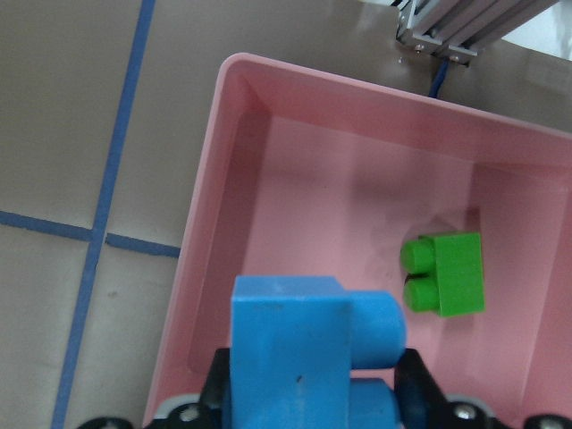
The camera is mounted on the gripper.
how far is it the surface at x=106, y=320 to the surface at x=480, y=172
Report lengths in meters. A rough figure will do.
Around 0.33 m.

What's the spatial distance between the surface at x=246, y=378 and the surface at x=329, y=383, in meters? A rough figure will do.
About 0.03 m apart.

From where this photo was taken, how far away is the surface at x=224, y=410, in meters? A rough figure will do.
Approximately 0.12 m.

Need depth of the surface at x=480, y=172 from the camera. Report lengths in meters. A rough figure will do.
About 0.35 m from the camera.

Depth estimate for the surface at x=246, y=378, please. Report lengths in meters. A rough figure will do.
It's 0.13 m away.

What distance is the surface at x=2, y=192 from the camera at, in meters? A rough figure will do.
Roughly 0.32 m.

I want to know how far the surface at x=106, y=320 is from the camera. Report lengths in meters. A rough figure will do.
0.33 m, roughly.

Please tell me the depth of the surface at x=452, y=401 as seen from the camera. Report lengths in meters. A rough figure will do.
It's roughly 0.11 m from the lens.

